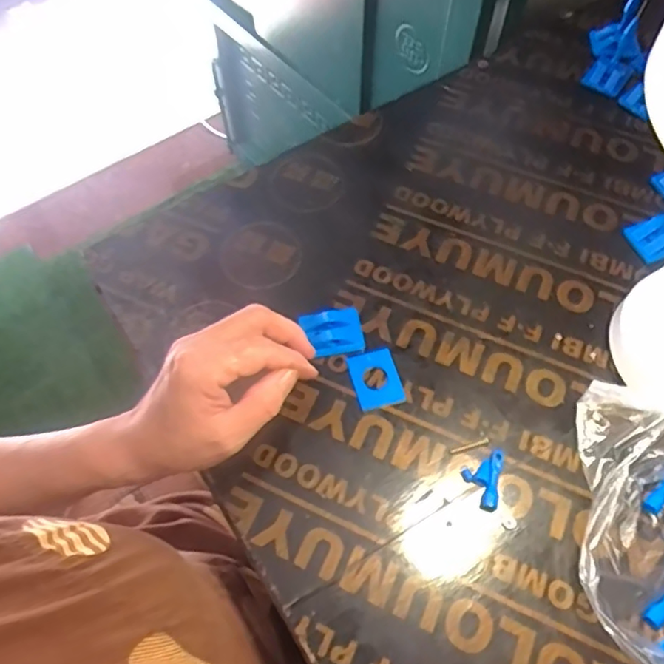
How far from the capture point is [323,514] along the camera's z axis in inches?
14.40

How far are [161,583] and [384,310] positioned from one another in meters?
0.24

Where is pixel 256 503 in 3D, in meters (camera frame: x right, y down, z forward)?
(-0.048, 0.110, 0.369)

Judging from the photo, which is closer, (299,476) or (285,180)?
(299,476)

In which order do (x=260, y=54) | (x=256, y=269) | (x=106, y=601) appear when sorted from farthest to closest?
(x=260, y=54)
(x=256, y=269)
(x=106, y=601)

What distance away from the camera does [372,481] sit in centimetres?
37.4

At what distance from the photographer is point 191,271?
0.45 metres

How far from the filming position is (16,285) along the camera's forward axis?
137.8 cm

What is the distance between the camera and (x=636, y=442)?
1.109 ft

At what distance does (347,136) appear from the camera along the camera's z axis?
1.720 feet

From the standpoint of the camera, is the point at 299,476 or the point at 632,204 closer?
the point at 299,476

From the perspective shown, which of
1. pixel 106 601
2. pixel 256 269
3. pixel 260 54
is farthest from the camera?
pixel 260 54

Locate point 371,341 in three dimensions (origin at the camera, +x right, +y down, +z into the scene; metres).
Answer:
(0.029, 0.007, 0.421)

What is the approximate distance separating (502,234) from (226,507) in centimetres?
29.8

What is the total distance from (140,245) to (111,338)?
0.96 metres

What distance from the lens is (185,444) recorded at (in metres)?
0.33

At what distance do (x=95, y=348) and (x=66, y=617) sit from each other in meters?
1.19

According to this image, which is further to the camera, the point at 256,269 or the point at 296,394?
the point at 256,269

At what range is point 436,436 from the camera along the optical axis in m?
0.39

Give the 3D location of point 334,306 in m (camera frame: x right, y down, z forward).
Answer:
(0.002, -0.019, 0.431)

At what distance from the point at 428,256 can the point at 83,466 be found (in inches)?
11.37

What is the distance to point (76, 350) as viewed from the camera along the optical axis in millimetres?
1331

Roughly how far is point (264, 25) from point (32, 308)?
2.744 feet
